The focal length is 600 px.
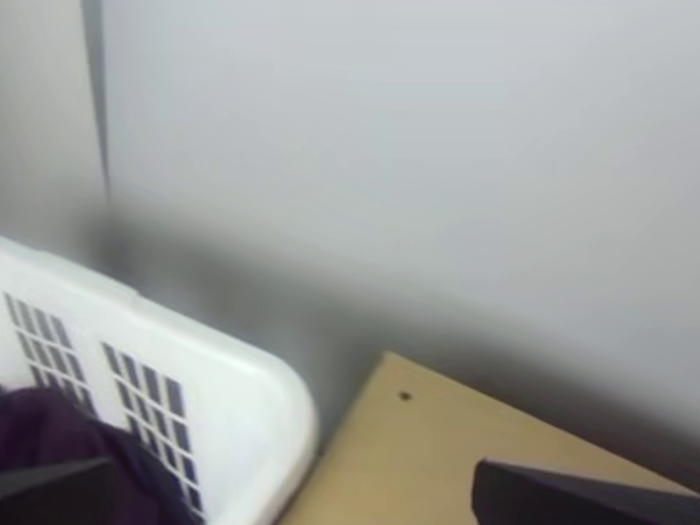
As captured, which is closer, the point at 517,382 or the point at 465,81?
the point at 465,81

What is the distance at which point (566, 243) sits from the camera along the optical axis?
1.381 ft

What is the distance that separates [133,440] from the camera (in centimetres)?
43.0

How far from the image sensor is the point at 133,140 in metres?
0.578

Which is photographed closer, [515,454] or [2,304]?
[515,454]

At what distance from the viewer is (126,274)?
71.7 centimetres

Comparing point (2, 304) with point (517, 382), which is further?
point (517, 382)

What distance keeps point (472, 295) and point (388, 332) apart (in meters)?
0.102

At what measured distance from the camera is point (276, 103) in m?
0.475

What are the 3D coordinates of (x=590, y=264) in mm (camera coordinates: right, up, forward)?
(178, 2, 420)

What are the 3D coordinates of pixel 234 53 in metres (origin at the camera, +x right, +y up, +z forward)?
(-0.091, 0.173, 0.466)

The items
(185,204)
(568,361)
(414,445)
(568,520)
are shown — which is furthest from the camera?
(185,204)

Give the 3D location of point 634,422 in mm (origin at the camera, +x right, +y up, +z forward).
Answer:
(249, -132, 467)

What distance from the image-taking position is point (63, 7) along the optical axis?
0.517m

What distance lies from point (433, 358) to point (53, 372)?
1.112ft

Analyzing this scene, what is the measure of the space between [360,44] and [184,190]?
25.6 cm

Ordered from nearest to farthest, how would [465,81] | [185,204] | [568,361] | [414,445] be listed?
1. [414,445]
2. [465,81]
3. [568,361]
4. [185,204]

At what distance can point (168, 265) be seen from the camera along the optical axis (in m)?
0.661

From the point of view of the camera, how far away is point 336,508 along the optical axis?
30.3cm

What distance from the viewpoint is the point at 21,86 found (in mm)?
614

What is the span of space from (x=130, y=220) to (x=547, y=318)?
0.458m

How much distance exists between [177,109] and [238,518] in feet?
1.281

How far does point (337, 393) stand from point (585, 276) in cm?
31.6
